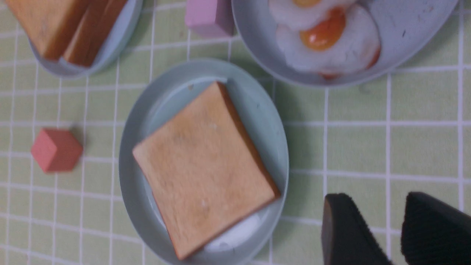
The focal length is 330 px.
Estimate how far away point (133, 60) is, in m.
0.394
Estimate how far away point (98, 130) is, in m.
0.413
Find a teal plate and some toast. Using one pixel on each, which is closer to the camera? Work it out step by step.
Teal plate: pixel (179, 85), depth ≈ 35.5 cm
Toast: pixel (198, 159), depth ≈ 32.0 cm
Depths: 32.0 < 35.5
Answer: toast
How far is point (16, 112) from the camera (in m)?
0.490
